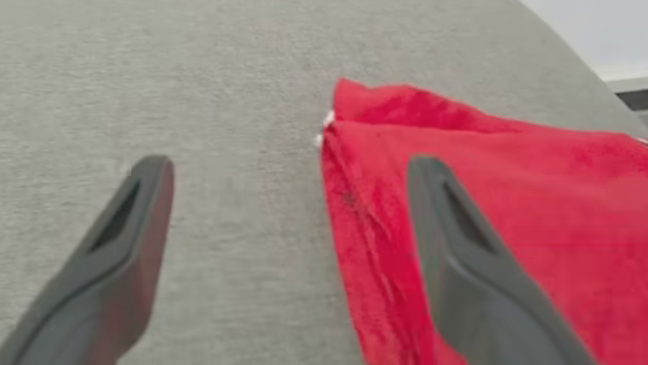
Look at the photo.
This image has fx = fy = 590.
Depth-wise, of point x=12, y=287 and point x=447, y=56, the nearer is point x=12, y=287.
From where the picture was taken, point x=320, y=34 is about 325 mm away.
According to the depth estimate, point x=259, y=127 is 262 mm from the camera.
